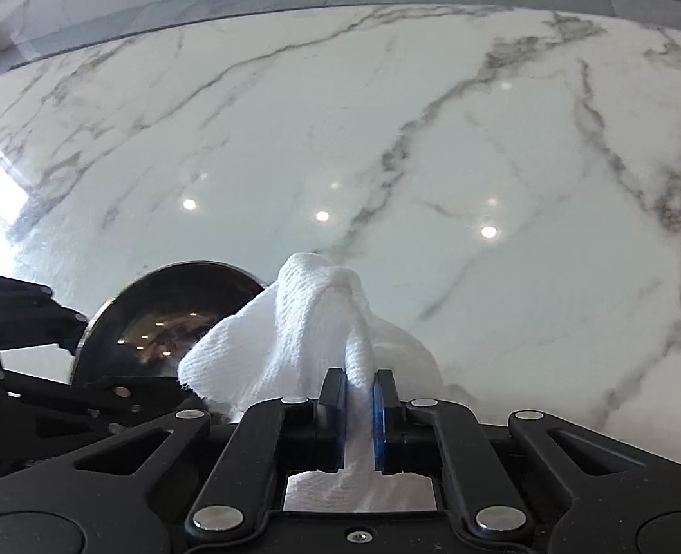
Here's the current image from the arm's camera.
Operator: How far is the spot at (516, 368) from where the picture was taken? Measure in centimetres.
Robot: 24.7 cm, roughly.
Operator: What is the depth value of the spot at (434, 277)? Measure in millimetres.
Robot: Maybe 284 mm.
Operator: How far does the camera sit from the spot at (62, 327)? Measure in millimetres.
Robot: Depth: 226 mm.
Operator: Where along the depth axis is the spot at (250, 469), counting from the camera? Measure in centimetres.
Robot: Estimated at 7.2 cm.
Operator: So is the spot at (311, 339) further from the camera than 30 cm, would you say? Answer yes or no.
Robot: No
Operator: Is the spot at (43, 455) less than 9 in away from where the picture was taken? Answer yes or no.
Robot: Yes
